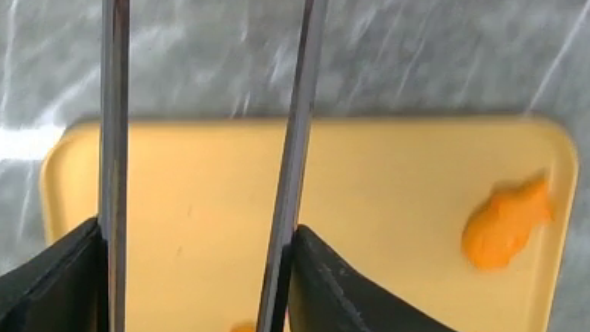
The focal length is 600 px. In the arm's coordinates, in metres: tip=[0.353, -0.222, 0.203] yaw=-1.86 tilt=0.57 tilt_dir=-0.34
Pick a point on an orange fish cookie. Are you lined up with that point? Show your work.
Orange fish cookie: pixel (500, 227)
Going straight down, the gripper lands at: (204, 87)
Gap right in the image ≈ 0.171 m
Gap up in the image ≈ -0.077 m
Image right, in the arm's axes = (cos(yaw), sin(yaw)) = (cos(-1.86), sin(-1.86)) = (-0.285, -0.958)
Image up, in the arm's axes = (-sin(yaw), cos(yaw)) = (0.958, -0.285)
Move = gap right * image right + gap up * image up = 0.171 * (-0.285, -0.958) + (-0.077) * (0.958, -0.285) = (-0.123, -0.142) m
Goal = tip + move = (0.353, -0.222) + (-0.123, -0.142) = (0.230, -0.364) m
Distance to move = sqrt((-0.123)^2 + (-0.142)^2) = 0.188 m
Lined up (within 0.02 m)? 0.188 >= 0.02, so no
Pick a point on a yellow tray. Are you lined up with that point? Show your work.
Yellow tray: pixel (395, 186)
Going straight down, the gripper lands at: (204, 87)
Gap right in the image ≈ 0.112 m
Gap up in the image ≈ -0.058 m
Image right, in the arm's axes = (cos(yaw), sin(yaw)) = (cos(-1.86), sin(-1.86)) = (-0.285, -0.958)
Image up, in the arm's axes = (-sin(yaw), cos(yaw)) = (0.958, -0.285)
Move = gap right * image right + gap up * image up = 0.112 * (-0.285, -0.958) + (-0.058) * (0.958, -0.285) = (-0.087, -0.091) m
Goal = tip + move = (0.353, -0.222) + (-0.087, -0.091) = (0.266, -0.313) m
Distance to move = sqrt((-0.087)^2 + (-0.091)^2) = 0.126 m
Lined up (within 0.02 m)? 0.126 >= 0.02, so no
